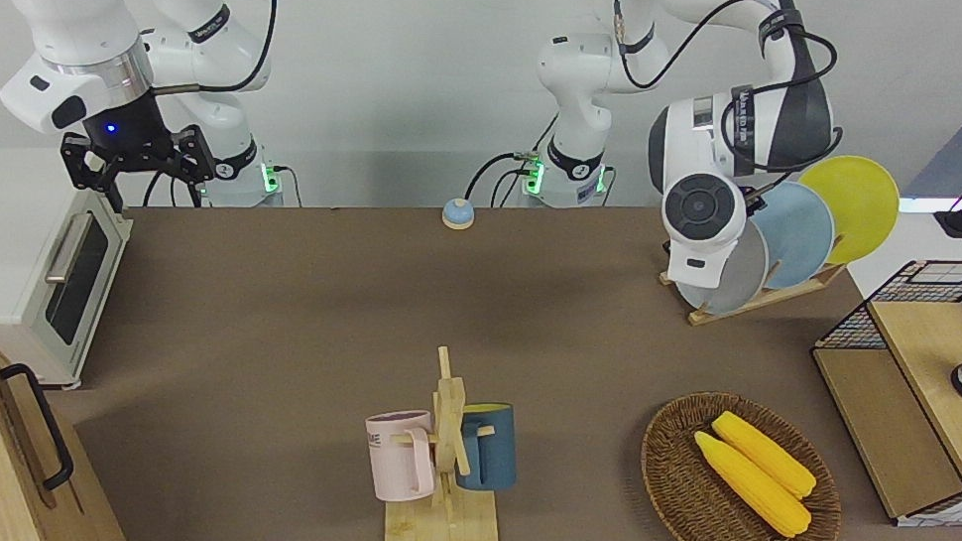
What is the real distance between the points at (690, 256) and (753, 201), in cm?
14.5
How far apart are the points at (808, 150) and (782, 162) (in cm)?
2.6
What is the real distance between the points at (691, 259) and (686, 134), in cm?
18.2
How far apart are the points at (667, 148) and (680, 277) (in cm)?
19.3
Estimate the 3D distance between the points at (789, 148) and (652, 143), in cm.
14.2
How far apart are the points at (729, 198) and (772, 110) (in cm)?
10.4
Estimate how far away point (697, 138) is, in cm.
67.8
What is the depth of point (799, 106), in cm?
63.5
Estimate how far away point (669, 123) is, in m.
0.70
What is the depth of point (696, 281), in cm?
80.7
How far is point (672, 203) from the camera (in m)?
0.67
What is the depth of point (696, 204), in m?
0.66
